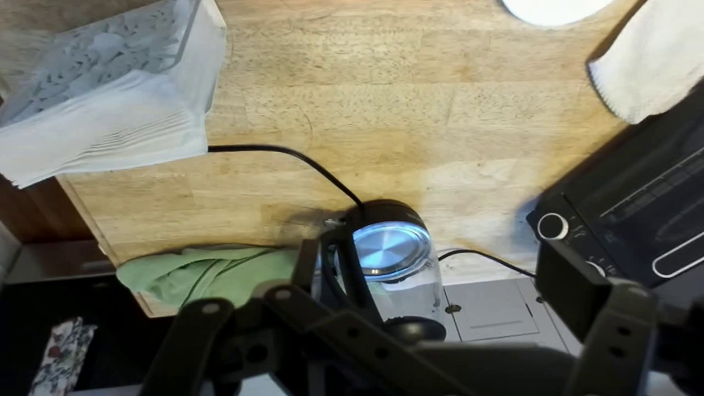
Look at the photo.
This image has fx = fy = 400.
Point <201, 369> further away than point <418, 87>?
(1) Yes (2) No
(2) No
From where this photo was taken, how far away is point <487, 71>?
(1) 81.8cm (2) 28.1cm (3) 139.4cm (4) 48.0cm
(4) 48.0cm
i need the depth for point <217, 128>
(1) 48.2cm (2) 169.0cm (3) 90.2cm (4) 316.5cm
(1) 48.2cm
